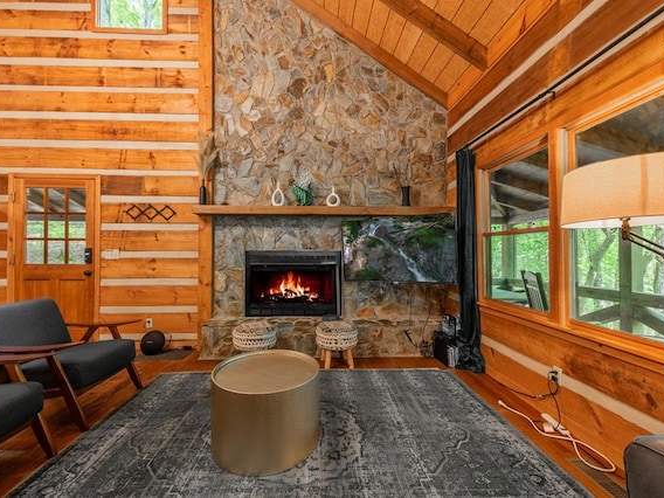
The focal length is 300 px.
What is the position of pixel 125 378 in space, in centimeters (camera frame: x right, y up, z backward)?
(-191, -119, -272)

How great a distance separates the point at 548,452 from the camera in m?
1.77

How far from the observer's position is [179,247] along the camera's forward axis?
362 cm

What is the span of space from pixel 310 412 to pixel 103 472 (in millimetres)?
1093

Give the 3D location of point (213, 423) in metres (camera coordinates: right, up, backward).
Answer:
(-0.60, -0.88, -1.49)

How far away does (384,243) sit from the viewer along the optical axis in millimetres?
3335

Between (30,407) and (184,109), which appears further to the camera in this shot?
(184,109)

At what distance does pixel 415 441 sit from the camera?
5.85 ft

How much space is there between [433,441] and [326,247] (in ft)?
7.27

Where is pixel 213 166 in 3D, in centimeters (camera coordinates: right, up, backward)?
(-142, 98, -354)

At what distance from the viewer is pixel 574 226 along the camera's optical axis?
1.43 meters

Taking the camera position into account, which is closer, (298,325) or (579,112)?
(579,112)

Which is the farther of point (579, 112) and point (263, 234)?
point (263, 234)

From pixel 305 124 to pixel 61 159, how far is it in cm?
295

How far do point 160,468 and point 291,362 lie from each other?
83 centimetres

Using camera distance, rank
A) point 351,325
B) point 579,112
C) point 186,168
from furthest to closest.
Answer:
1. point 186,168
2. point 351,325
3. point 579,112

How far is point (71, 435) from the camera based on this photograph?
1860mm

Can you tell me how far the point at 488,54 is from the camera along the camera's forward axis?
113 inches

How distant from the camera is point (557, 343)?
210cm

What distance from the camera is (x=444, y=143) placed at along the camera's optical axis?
3743mm

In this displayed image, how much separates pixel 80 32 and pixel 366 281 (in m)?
4.53

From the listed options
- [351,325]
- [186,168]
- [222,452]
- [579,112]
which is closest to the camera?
[222,452]

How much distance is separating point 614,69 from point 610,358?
62.5 inches
